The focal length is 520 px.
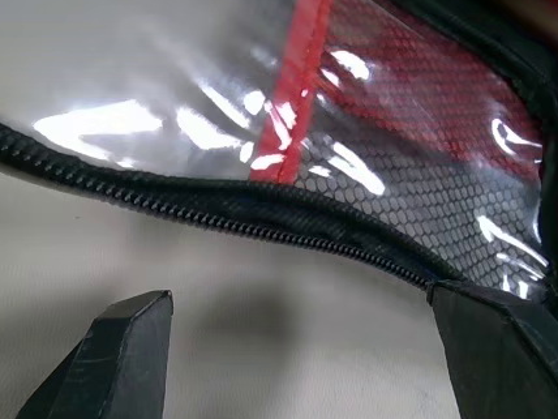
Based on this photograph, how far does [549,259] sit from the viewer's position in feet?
0.536

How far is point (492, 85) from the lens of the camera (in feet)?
0.654

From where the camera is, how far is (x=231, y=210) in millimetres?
109

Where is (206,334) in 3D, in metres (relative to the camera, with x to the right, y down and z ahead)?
(-0.018, 0.032, 0.129)

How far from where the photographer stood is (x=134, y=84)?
0.469 ft

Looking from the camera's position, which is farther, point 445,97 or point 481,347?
point 445,97

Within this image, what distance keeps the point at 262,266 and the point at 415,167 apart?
0.190 feet

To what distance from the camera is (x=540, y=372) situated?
0.224ft

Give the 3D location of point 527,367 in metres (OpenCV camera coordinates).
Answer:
(0.034, 0.022, 0.071)

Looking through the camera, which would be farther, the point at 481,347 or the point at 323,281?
the point at 323,281

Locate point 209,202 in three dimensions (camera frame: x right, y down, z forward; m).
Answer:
(-0.014, -0.001, 0.106)

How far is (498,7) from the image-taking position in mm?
219

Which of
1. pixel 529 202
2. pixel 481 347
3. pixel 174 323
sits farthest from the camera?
pixel 529 202

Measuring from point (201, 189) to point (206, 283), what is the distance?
39mm

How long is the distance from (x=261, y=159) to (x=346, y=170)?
0.082 feet

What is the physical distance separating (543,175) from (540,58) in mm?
63

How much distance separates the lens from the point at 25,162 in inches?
3.28

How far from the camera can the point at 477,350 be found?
0.086 metres

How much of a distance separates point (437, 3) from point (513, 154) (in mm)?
67

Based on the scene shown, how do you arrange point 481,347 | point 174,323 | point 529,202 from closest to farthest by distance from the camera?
point 481,347, point 174,323, point 529,202

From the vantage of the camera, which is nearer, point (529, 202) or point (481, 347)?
point (481, 347)

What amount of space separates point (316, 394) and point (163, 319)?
0.051 metres

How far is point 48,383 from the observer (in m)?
0.066
